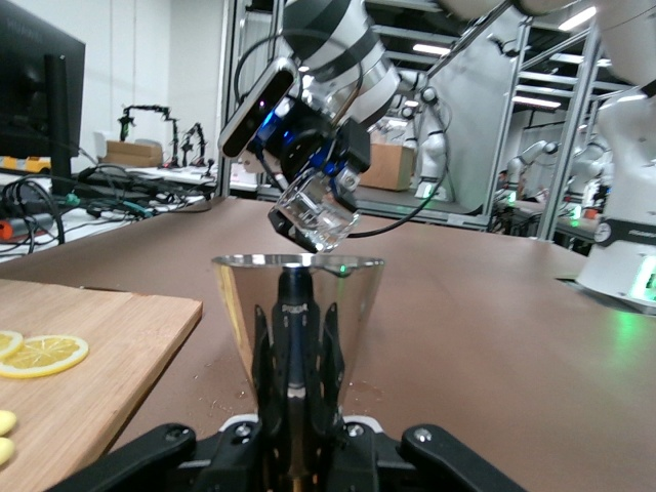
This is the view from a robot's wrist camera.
1. I want the one farther from the camera, the spot at pixel (x=85, y=376) or the metal cup at (x=298, y=323).
The spot at pixel (x=85, y=376) is the farther one.
2. Work out how far the metal cup at (x=298, y=323) is from the spot at pixel (x=387, y=280).
Roughly 59.2 cm.
3. If I drew a straight line from the spot at pixel (x=85, y=376) to the spot at pixel (x=91, y=324), how long would it be?
The distance is about 8.9 cm.
4. If I drew a straight line from the spot at pixel (x=185, y=415) to the spot at pixel (x=634, y=119), how long would it be?
Close to 83.5 cm.
5. What is the depth value of the spot at pixel (x=185, y=415)?
Its depth is about 28.2 cm.
6. Compute the norm of the vector from the spot at pixel (x=517, y=42) to the spot at pixel (x=526, y=360).
Around 188.7 cm.
7. Which object, the spot at pixel (x=526, y=360) or the spot at pixel (x=517, y=42), has more distance to the camera?
Probably the spot at pixel (x=517, y=42).
8. Range to the spot at pixel (x=387, y=280)?
Looks like 68.0 cm.
